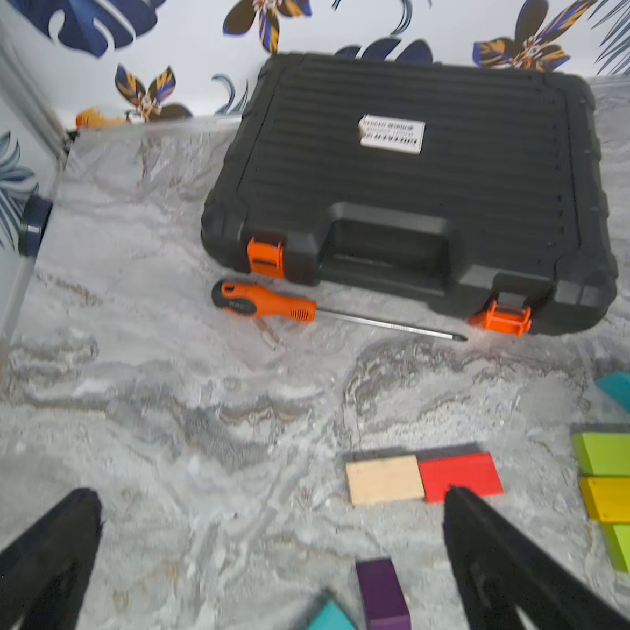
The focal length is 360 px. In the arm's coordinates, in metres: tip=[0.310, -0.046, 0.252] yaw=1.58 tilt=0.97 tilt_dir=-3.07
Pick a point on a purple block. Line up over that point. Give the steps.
Purple block: pixel (389, 622)
Going straight down, the gripper lands at: (295, 512)
Gap right in the picture ≈ 0.064 m
Gap up in the picture ≈ -0.064 m
Picture right, in the arm's axes = (cos(yaw), sin(yaw)) = (cos(1.58), sin(1.58)) = (-0.009, 1.000)
Picture up, in the arm's axes = (-sin(yaw), cos(yaw)) = (-1.000, -0.009)
Move = gap right × picture right + gap up × picture up = 0.064 × (-0.009, 1.000) + (-0.064) × (-1.000, -0.009) = (0.063, 0.065) m
New position = tip + move = (0.310, -0.046) + (0.063, 0.065) = (0.373, 0.019) m
Distance to move = √(0.063² + 0.065²) = 0.091 m
Already lined up (within 0.02 m)? 0.091 ≥ 0.02, so no
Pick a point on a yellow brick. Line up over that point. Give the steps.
Yellow brick: pixel (618, 498)
Going straight down, the gripper lands at: (295, 512)
Gap right in the picture ≈ 0.249 m
Gap up in the picture ≈ 0.008 m
Picture right, in the arm's axes = (cos(yaw), sin(yaw)) = (cos(1.58), sin(1.58)) = (-0.009, 1.000)
Picture up, in the arm's axes = (-sin(yaw), cos(yaw)) = (-1.000, -0.009)
Move = gap right × picture right + gap up × picture up = 0.249 × (-0.009, 1.000) + 0.008 × (-1.000, -0.009) = (-0.010, 0.249) m
New position = tip + move = (0.310, -0.046) + (-0.010, 0.249) = (0.300, 0.203) m
Distance to move = √((-0.010)² + 0.249²) = 0.249 m
Already lined up (within 0.02 m)? 0.249 ≥ 0.02, so no
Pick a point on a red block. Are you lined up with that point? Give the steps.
Red block: pixel (468, 472)
Going straight down, the gripper lands at: (295, 512)
Gap right in the picture ≈ 0.142 m
Gap up in the picture ≈ 0.027 m
Picture right, in the arm's axes = (cos(yaw), sin(yaw)) = (cos(1.58), sin(1.58)) = (-0.009, 1.000)
Picture up, in the arm's axes = (-sin(yaw), cos(yaw)) = (-1.000, -0.009)
Move = gap right × picture right + gap up × picture up = 0.142 × (-0.009, 1.000) + 0.027 × (-1.000, -0.009) = (-0.028, 0.142) m
New position = tip + move = (0.310, -0.046) + (-0.028, 0.142) = (0.282, 0.096) m
Distance to move = √((-0.028)² + 0.142²) = 0.145 m
Lined up (within 0.02 m)? 0.145 ≥ 0.02, so no
